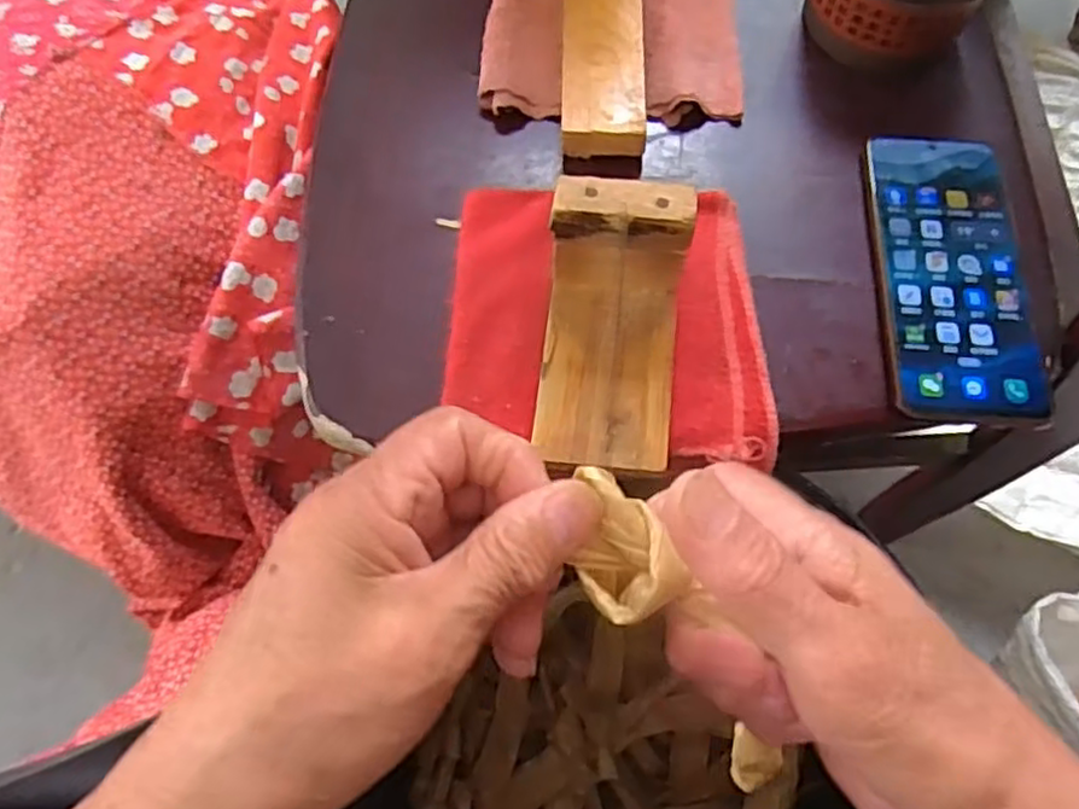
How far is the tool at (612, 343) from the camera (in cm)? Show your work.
Opposite edges: (628, 179), (595, 466)
Physical span across the line of sight ≈ 12.4 cm
Apparent span = √((628 - 595)² + (466 - 179)²) = 289 px
Focal length ≈ 800 px
Distance from the camera = focal length × physical span / apparent span = 800 × 12.4 / 289 = 34.3 cm
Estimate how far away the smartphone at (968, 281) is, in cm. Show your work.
Opposite edges: (939, 139), (974, 422)
Physical span across the line of sight ≈ 14.8 cm
Apparent span = √((974 - 939)² + (422 - 139)²) = 285 px
Distance from the camera = focal length × physical span / apparent span = 800 × 14.8 / 285 = 41.5 cm
